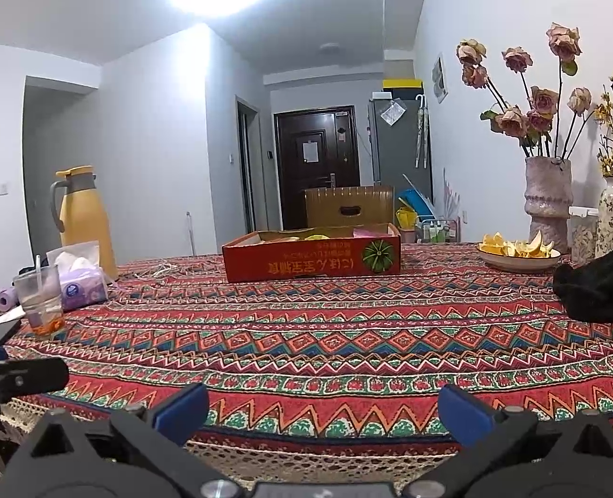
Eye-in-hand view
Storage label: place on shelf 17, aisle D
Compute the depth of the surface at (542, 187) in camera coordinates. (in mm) 696 mm
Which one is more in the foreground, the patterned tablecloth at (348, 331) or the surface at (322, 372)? The surface at (322, 372)
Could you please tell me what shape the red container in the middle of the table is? It is rectangular.
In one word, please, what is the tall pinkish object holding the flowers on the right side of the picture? Vase
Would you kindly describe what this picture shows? A robot gripper faces a table with a colourful patterned cloth, holding a red box, a plate of orange pieces, a yellow jug and a vase of dried flowers, with a dark door in the background.
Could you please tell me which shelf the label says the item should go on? The item should go on shelf 17.
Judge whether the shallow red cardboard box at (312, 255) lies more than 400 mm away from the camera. Yes
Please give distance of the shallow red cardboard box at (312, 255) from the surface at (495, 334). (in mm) 362 mm
